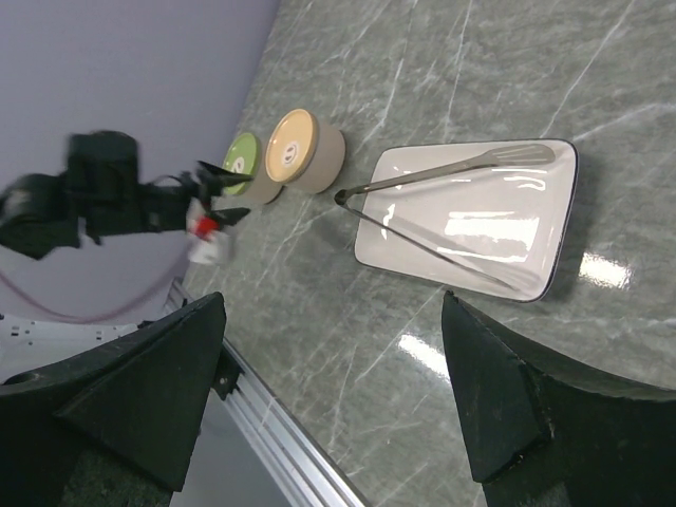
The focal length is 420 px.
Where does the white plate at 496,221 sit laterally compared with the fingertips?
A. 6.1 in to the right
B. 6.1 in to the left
A
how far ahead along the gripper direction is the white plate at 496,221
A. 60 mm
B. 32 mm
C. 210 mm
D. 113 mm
C
